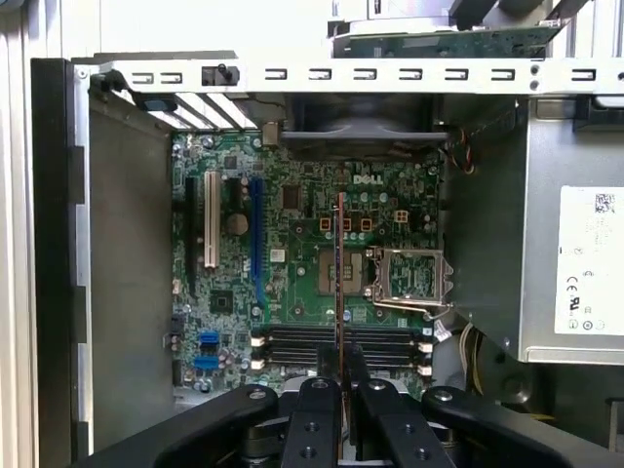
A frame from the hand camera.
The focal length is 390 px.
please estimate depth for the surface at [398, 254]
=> It's roughly 0.347 meters from the lens.
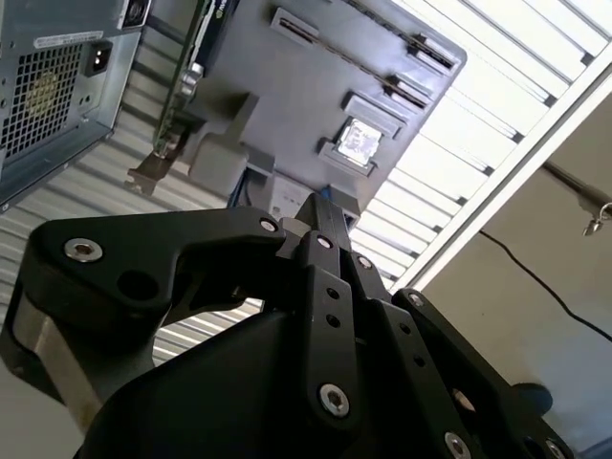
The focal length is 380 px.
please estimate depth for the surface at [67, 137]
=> It's roughly 0.294 meters from the lens.
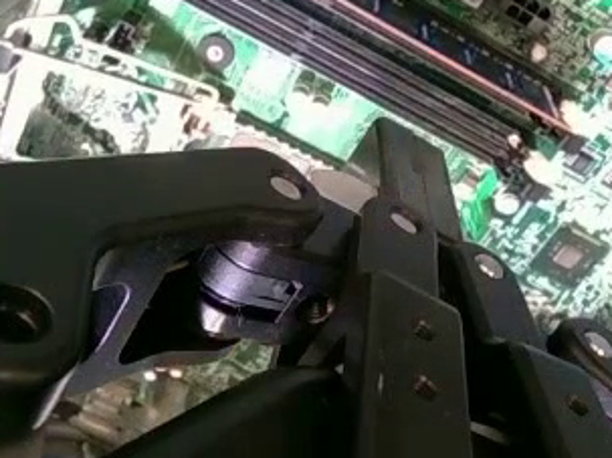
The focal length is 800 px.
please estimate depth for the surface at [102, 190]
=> It's roughly 0.092 meters from the lens.
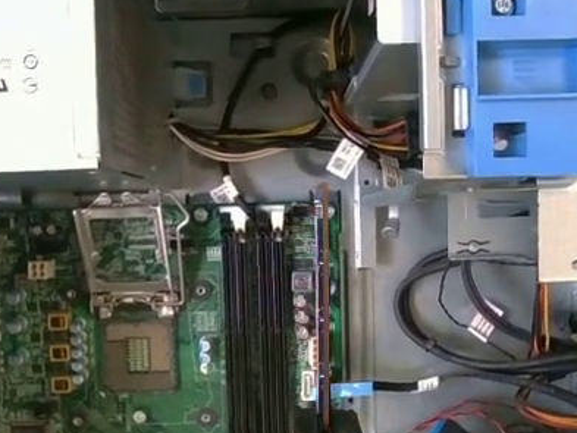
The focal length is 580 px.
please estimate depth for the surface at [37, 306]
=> It's roughly 0.330 meters from the lens.
